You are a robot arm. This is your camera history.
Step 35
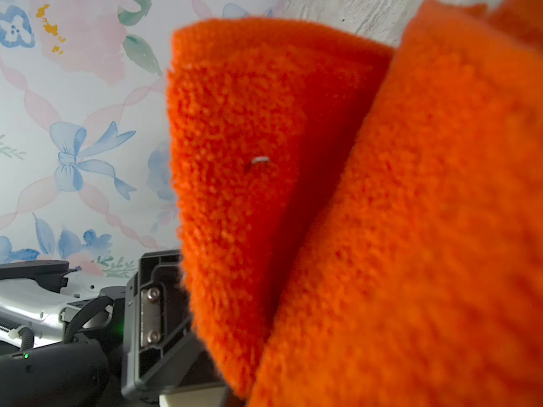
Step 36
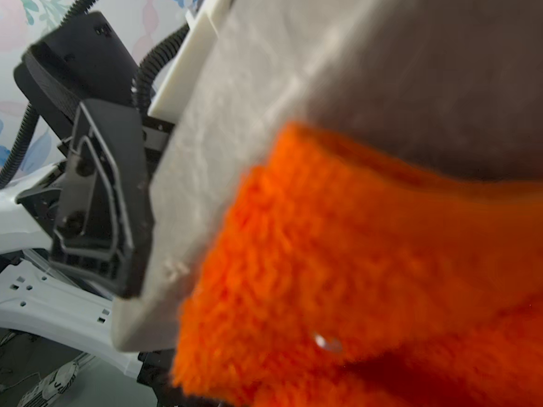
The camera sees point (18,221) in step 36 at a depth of 26.7cm.
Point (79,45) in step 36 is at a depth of 18.7cm.
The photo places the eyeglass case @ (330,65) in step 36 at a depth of 3.7cm.
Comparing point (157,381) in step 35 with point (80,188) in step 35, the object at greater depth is point (80,188) in step 35.
